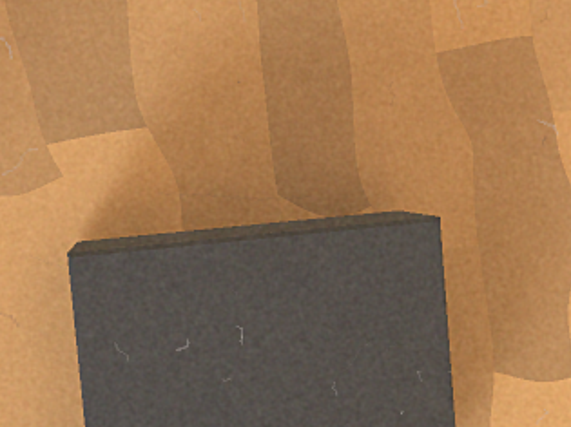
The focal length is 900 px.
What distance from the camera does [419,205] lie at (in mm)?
197

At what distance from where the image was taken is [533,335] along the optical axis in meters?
0.203

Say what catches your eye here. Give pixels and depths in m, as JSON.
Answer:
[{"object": "box", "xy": [276, 379], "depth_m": 0.165}]

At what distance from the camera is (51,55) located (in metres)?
0.183

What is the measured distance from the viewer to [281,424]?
16.5 centimetres

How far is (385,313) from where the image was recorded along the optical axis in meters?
0.167

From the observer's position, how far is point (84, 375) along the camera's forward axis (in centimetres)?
15.9

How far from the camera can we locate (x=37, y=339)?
0.185 meters

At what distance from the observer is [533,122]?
0.201 meters

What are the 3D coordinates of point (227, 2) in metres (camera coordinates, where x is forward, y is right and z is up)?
(0.189, -0.012, 0.044)
